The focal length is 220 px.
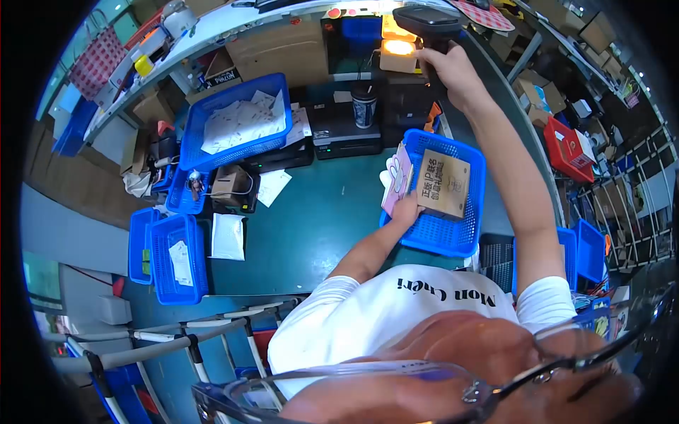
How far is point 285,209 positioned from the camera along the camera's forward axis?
2.605 ft

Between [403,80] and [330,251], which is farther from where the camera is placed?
[330,251]

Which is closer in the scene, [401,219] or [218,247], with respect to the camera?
[401,219]

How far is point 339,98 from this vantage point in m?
0.901

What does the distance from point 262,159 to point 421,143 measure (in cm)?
61.0

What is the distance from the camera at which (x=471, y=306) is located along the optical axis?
9.44 inches

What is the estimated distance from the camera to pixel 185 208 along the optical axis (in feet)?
2.261

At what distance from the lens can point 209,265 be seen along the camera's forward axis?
72.2cm

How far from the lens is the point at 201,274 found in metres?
0.656

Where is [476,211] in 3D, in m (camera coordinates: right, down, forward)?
(0.406, -0.022, 0.666)

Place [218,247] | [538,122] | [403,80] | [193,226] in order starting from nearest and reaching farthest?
[403,80]
[193,226]
[218,247]
[538,122]

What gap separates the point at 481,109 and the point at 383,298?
27.9cm

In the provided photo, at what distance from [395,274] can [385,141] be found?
1.979 ft

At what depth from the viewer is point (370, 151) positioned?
0.826 metres

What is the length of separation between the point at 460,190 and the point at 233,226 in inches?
33.88

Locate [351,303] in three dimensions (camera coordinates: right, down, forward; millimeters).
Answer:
(-7, 109, 264)

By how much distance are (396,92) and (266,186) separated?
0.599 m

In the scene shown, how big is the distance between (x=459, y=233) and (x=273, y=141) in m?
0.716

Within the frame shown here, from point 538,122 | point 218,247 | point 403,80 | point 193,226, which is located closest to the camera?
point 403,80

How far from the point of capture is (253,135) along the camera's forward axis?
67.2cm

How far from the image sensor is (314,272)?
0.736 metres

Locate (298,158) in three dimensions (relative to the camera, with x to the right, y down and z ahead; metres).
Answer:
(-0.220, -0.221, 0.779)
